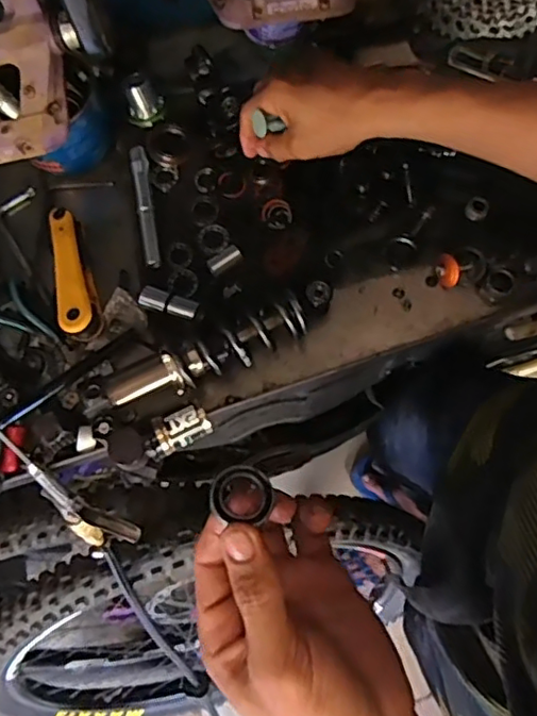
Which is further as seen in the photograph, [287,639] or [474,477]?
[474,477]

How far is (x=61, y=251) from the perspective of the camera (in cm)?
55.6

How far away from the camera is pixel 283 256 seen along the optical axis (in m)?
0.582

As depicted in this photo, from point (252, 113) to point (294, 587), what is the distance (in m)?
0.360

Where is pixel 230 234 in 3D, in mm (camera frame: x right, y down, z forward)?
(-38, -124, 593)

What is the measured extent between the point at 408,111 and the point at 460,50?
10.35 inches

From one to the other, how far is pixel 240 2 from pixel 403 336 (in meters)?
0.327

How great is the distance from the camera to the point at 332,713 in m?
0.299

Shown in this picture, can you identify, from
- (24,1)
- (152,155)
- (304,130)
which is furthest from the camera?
(152,155)

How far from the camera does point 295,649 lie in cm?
29.6

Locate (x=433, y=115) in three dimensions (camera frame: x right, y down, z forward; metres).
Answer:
(0.121, -0.179, 0.432)

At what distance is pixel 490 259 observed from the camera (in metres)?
0.566

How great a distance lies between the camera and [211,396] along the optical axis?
567mm

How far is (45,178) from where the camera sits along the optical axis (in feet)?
1.977

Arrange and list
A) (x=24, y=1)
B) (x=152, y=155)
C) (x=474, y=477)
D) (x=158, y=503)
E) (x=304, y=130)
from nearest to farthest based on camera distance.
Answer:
1. (x=24, y=1)
2. (x=304, y=130)
3. (x=474, y=477)
4. (x=152, y=155)
5. (x=158, y=503)

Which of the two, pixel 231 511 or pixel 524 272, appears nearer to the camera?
pixel 231 511

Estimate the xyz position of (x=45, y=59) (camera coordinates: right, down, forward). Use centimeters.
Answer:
(-10.5, -14.1, 26.8)

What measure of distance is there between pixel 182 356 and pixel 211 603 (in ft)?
0.736

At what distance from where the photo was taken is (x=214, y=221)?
0.596 m

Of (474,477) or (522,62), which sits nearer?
(474,477)

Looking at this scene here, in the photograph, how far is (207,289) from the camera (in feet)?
1.893

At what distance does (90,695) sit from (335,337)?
0.886m

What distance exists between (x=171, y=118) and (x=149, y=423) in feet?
1.056
